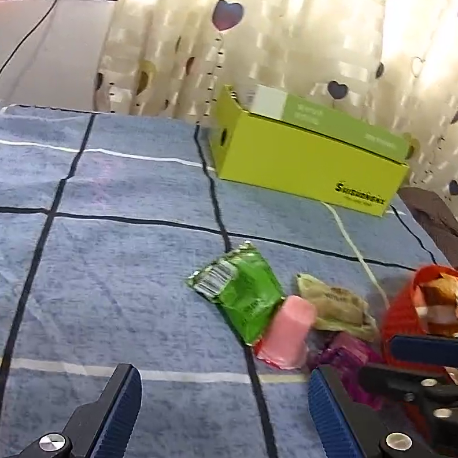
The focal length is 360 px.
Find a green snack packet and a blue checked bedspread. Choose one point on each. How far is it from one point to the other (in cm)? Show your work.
Green snack packet: pixel (238, 281), depth ~ 26.8 cm
Blue checked bedspread: pixel (29, 260), depth ~ 24.9 cm
Gap in the image plane ~ 16.4 cm
Depth gap = 26.8 - 24.9 = 1.9 cm
Total distance = sqrt(gap in the image plane**2 + depth gap**2) = sqrt(16.4**2 + 1.9**2) = 16.5 cm
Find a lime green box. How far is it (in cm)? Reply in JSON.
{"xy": [257, 150], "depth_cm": 41.8}
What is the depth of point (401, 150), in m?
0.43
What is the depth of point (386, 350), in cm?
27.9
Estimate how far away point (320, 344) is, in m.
0.28
